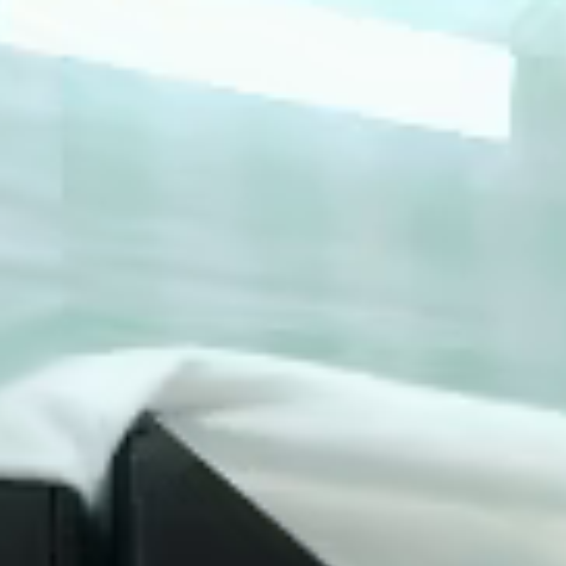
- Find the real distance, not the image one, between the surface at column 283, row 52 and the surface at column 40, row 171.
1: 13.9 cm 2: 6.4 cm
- 1
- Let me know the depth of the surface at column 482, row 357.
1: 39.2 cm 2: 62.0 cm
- 2
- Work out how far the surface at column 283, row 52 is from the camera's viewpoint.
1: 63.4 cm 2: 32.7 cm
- 1
